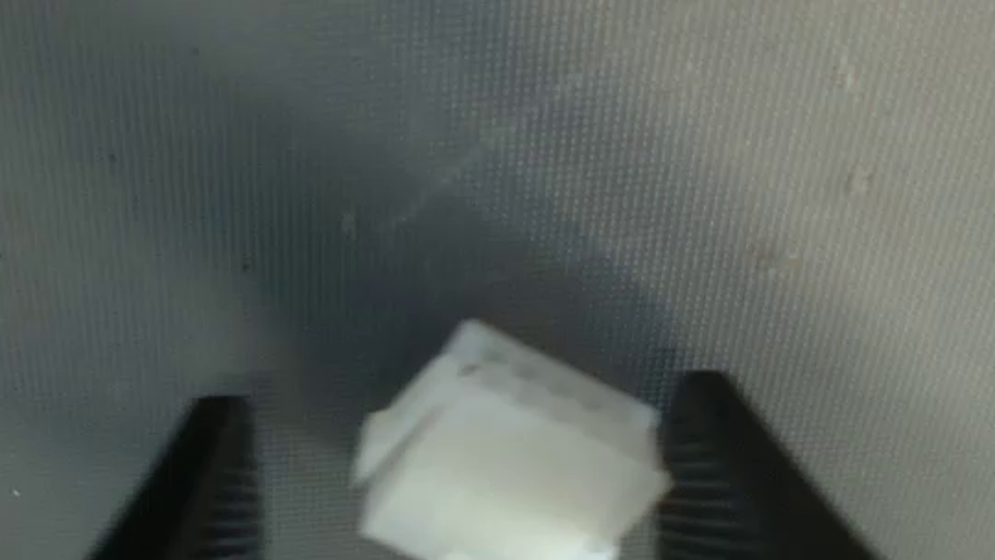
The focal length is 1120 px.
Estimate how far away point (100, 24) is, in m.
0.10
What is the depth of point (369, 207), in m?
0.11
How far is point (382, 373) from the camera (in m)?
0.12
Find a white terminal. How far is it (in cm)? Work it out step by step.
Pixel: (509, 470)
Opposite edges: (384, 410), (627, 530)
Size in pixels = √((627 − 384)² + (530 − 410)²) = 271 px
Physical size ≈ 2.8 cm
Distance = focal length × physical size ÷ size in pixels = 1120 × 2.8 ÷ 271 = 11.6 cm
